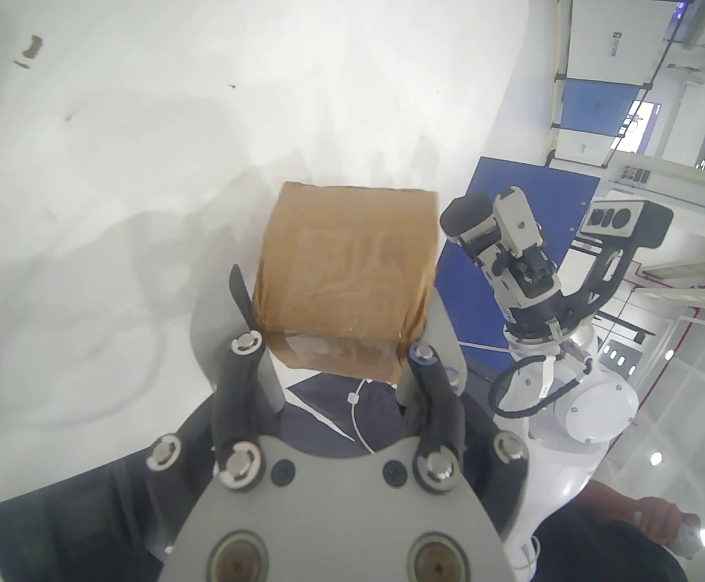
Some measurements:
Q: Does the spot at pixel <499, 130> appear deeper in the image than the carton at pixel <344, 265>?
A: Yes.
